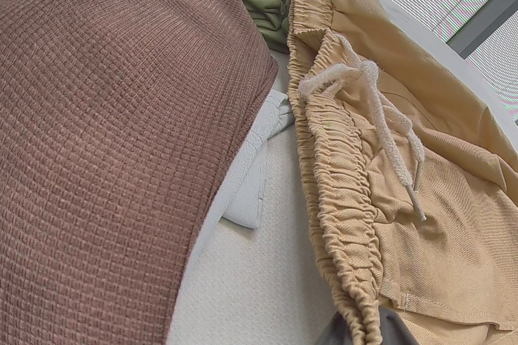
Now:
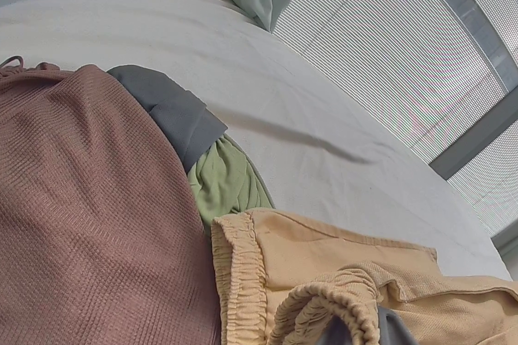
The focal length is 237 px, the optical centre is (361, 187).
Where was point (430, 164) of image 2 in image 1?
[449, 44]
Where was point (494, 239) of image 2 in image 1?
[517, 123]
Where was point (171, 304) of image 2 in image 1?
[206, 33]
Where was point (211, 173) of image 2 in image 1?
out of view
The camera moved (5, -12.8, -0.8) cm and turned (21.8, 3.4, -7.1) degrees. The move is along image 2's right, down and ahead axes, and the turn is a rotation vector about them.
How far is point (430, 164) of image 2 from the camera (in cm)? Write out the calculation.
Same point in image 1: (449, 44)
Lens distortion: too large to triangulate
Depth by eye ≈ 153.6 cm
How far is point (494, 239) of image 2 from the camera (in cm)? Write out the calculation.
Same point in image 1: (517, 123)
Lens distortion: too large to triangulate
Depth by eye ≈ 186.6 cm
